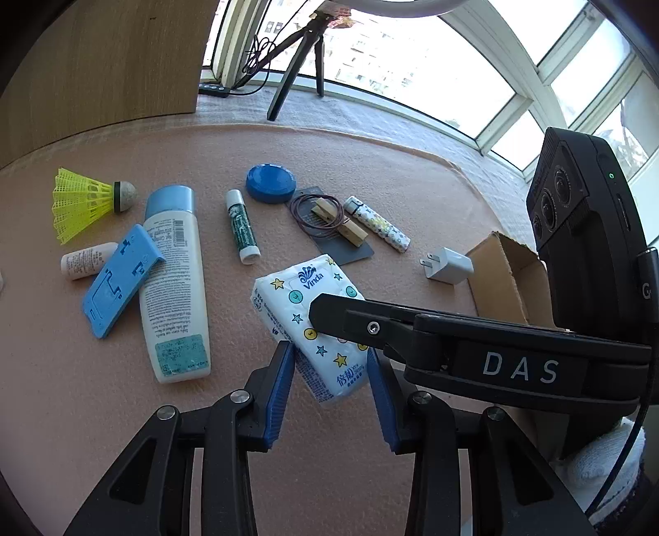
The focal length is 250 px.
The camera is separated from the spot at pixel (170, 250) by 14.2 centimeters.
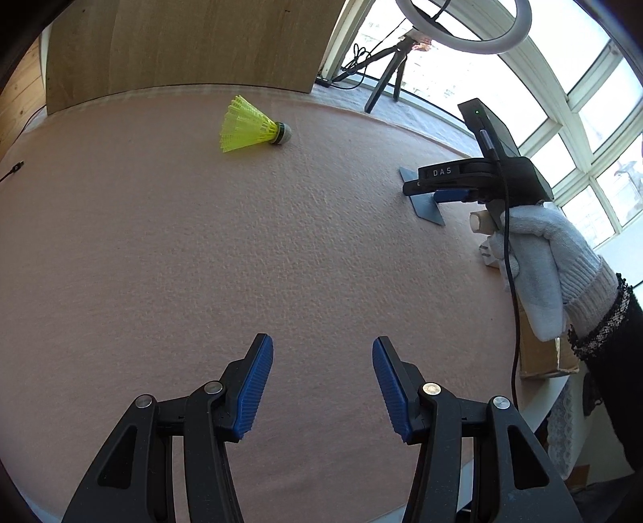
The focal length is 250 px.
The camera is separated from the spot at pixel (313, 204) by 23.8 centimeters.
